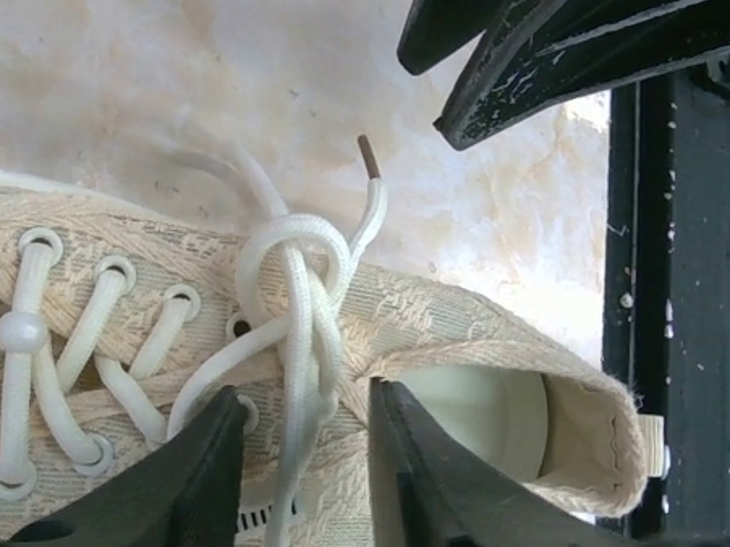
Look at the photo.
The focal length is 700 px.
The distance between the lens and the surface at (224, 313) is 15.7 centimeters.
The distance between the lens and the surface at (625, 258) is 33.2 centimeters.
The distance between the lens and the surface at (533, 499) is 9.1 centimeters.
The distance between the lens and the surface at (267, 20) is 23.9 centimeters.
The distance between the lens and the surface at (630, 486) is 17.4 centimeters.
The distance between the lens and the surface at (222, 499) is 11.4 centimeters.
